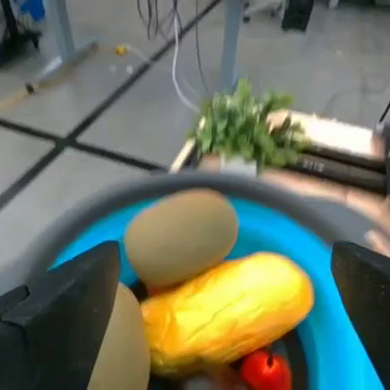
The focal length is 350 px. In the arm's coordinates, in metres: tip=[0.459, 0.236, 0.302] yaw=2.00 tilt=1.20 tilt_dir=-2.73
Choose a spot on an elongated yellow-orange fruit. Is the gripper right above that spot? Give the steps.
Elongated yellow-orange fruit: at (225, 306)
Spot straight below the gripper: (212, 382)
Offset right in the image ≈ 0.009 m
Offset up in the image ≈ 0.038 m
Image right, in the arm's axes = (cos(yaw), sin(yaw)) = (cos(2.00), sin(2.00)) = (-0.416, 0.909)
Image up, in the arm's axes = (-sin(yaw), cos(yaw)) = (-0.909, -0.416)
Move = offset right × image right + offset up × image up = 0.009 × (-0.416, 0.909) + 0.038 × (-0.909, -0.416) = (-0.038, -0.008) m
Goal = tip + move = (0.459, 0.236) + (-0.038, -0.008) = (0.421, 0.228) m
Distance to move = √((-0.038)² + (-0.008)²) = 0.039 m
Lined up (within 0.02 m)? 0.039 ≥ 0.02, so no
